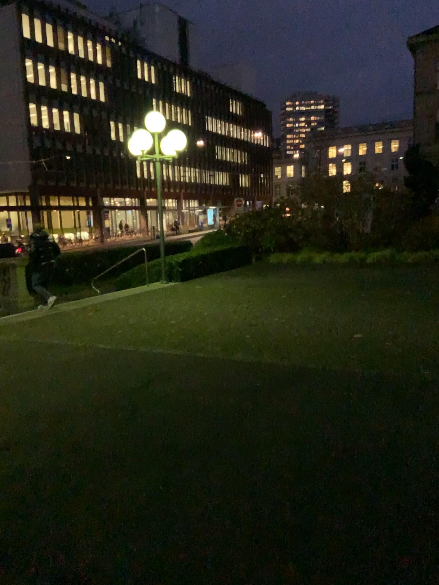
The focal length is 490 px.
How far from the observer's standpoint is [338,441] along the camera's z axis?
3393 millimetres

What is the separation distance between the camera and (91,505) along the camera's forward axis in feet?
9.09

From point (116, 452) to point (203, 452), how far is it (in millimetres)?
606

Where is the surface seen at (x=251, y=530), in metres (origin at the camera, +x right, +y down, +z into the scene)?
(0.17, 1.24, 2.48)

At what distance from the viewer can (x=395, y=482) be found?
112 inches

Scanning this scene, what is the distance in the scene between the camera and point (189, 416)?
12.9ft

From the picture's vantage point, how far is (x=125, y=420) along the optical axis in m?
3.90

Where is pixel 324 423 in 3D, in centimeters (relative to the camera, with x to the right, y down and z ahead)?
(80, 103, 369)

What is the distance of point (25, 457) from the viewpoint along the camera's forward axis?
3.39 m

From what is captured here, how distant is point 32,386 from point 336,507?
3.35 meters

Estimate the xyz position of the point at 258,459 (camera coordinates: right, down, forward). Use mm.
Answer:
(261, 1134, 3191)

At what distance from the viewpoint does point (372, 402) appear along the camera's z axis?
4008 mm

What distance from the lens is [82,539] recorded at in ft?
8.10

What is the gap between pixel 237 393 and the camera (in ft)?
14.4
